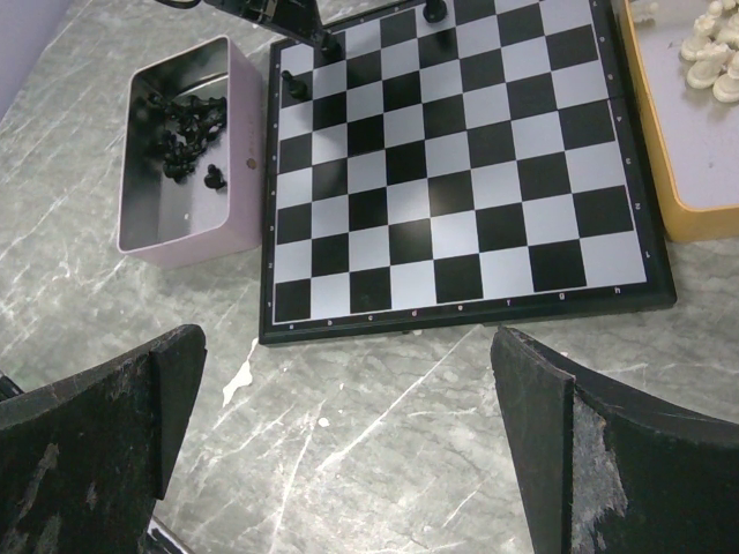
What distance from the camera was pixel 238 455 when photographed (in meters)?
0.382

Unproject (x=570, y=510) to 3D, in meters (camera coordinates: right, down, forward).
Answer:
(0.037, 0.043, 0.091)

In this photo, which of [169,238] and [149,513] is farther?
[169,238]

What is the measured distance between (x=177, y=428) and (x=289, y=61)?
1.308ft

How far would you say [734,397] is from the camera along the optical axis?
279 millimetres

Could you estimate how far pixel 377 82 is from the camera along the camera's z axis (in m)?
0.408

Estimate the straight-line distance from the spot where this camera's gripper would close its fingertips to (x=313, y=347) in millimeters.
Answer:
239

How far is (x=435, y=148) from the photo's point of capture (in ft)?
1.220

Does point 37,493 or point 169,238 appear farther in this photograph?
point 169,238

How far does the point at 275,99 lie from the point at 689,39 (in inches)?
12.55

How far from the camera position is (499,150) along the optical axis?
0.353 metres

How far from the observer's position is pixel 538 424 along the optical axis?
0.355ft

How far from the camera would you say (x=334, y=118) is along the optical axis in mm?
414

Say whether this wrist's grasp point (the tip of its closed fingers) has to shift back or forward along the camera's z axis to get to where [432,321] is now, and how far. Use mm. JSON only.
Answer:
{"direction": "forward", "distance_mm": 189}

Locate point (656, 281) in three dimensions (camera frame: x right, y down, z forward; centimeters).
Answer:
(16.9, 0.2, 29.5)

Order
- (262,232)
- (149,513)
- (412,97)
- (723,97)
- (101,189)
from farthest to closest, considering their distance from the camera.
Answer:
(101,189) → (262,232) → (412,97) → (723,97) → (149,513)

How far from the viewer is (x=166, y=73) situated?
0.480m

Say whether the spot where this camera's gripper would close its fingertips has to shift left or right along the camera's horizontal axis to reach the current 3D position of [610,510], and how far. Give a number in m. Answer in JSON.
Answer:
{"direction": "right", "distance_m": 0.044}

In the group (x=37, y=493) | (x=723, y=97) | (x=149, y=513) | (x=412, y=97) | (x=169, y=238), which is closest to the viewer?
(x=37, y=493)

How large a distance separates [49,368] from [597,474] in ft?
1.748

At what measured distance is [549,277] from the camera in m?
0.317

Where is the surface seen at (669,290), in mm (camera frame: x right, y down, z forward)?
(175, 8, 291)

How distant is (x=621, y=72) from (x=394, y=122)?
6.37 inches

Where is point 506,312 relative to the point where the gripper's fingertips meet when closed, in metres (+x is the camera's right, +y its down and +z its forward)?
(0.094, 0.004, 0.172)

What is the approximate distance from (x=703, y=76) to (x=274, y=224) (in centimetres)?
31.9

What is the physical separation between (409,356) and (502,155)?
6.12 inches
